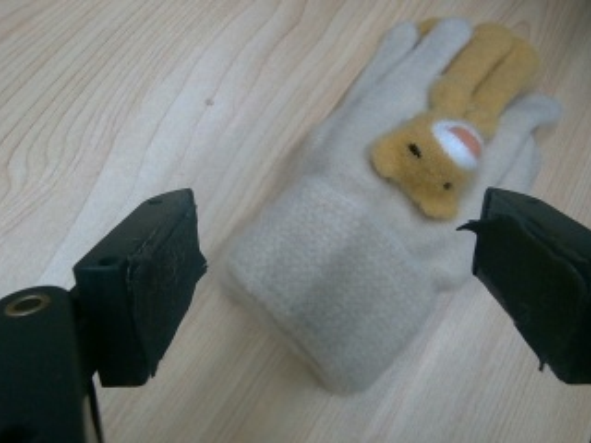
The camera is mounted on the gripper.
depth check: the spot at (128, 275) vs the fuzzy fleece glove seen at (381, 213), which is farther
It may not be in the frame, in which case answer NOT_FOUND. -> It would be the fuzzy fleece glove seen at (381, 213).
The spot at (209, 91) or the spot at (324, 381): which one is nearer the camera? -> That would be the spot at (324, 381).
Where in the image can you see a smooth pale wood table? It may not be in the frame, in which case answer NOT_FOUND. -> (58, 111)
